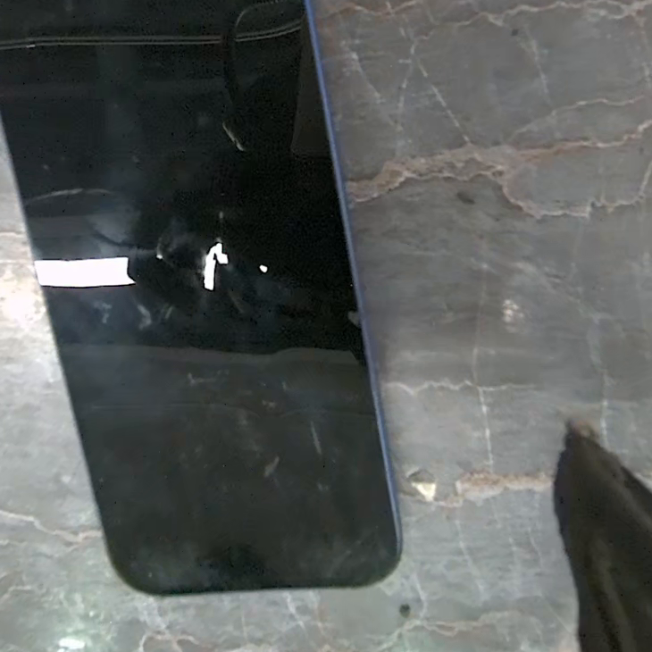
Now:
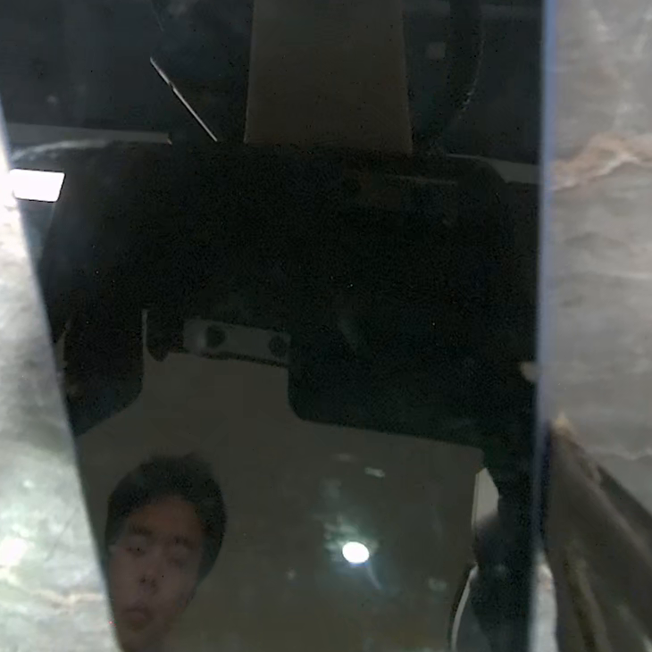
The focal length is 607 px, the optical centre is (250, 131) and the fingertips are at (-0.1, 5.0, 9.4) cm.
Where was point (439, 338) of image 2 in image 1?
[295, 301]
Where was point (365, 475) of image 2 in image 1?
[263, 406]
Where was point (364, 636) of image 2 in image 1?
[282, 538]
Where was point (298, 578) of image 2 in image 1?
[231, 494]
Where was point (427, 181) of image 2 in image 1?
[274, 199]
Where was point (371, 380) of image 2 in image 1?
[259, 336]
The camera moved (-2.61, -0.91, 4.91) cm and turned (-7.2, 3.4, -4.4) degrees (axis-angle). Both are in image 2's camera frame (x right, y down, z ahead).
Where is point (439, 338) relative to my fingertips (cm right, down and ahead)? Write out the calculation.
Match in image 1: (295, 301)
Lens distortion: small
Without the rotation = (295, 301) rotated by (7.2, -3.4, 4.4) degrees = (248, 222)
Parallax in x = 248 - 439 = -191 px
Pixels from centre = 248 - 250 = -2 px
Depth = (focal length * move right - pixels from centre * move ahead) / parallax = (607 * (-2.61) - (-2) * 4.91) / (-191) = (-1584.27 - (-9.82)) / (-191) = -1574.45 / (-191) = 8.2 cm
Right of the camera: about 2.6 cm
Down from the camera: about 2.6 cm
Offset = (right, down, depth) - fingertips = (2.6, 2.6, 8.2) - (-0.1, 5.0, 9.4) = (2.7, -2.4, -1.2) cm
Between the fingers? no
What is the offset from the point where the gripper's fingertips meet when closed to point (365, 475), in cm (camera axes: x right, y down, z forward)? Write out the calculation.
Match in image 1: (263, 406)
Lens distortion: small
Without the rotation = (263, 406) rotated by (7.2, -3.4, 4.4) degrees = (210, 318)
Parallax in y = 318 - 475 = -157 px
Pixels from centre = 318 - 131 = 187 px
Depth = (focal length * move down - pixels from centre * move ahead) / parallax = (607 * (-0.91) - 187 * 4.91) / (-157) = (-552.37 - 918.17) / (-157) = -1470.54 / (-157) = 9.4 cm
Right of the camera: about 1.8 cm
Down from the camera: about 5.0 cm
Offset = (right, down, depth) - fingertips = (1.8, 5.0, 9.4) - (-0.1, 5.0, 9.4) = (1.9, 0.0, 0.0) cm
Between the fingers? yes
